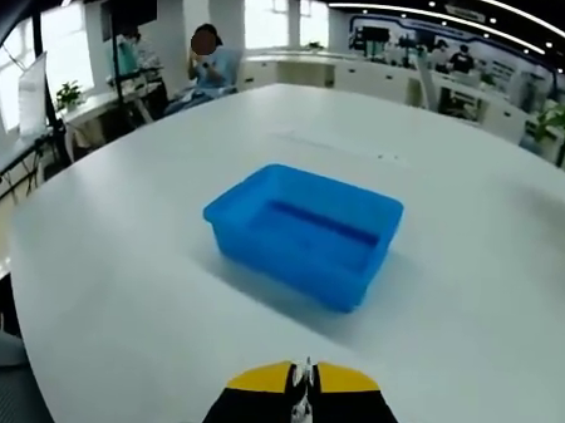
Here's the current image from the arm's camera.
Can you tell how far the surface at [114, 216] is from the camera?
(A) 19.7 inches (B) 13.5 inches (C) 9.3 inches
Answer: B
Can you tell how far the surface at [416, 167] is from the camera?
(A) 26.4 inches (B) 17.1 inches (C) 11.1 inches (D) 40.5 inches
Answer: B
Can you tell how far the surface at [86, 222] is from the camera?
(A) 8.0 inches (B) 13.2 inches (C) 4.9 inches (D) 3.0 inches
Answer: B
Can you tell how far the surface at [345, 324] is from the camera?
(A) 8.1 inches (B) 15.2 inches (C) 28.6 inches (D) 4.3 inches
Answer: A
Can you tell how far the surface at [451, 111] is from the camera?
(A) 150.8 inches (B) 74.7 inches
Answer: A
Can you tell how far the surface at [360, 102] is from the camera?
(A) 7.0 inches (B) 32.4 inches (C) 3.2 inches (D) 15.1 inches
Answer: B
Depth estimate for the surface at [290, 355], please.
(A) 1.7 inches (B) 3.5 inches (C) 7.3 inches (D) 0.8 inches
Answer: C
